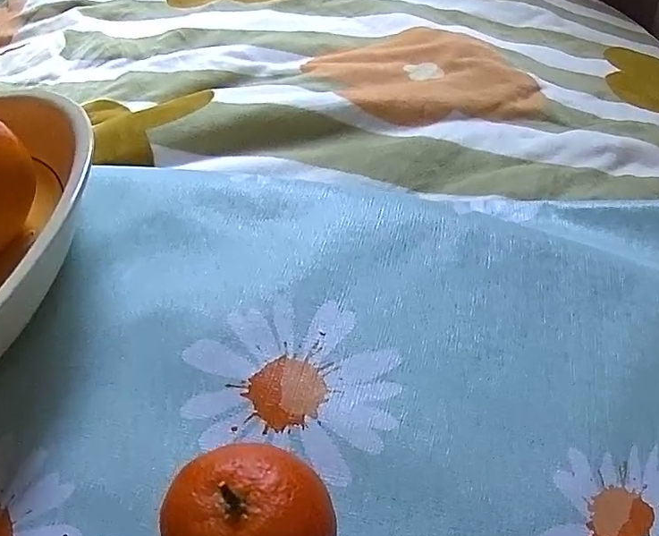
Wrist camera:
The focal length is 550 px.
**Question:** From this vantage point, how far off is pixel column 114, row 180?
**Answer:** 8.7 in

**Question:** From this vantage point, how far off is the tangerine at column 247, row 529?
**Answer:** 3.7 in

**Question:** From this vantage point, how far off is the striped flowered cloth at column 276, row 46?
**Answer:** 28.1 in

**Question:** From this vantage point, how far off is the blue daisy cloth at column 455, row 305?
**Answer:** 6.6 in

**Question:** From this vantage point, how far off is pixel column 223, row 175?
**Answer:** 8.6 in

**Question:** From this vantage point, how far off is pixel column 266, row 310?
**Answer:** 6.6 in

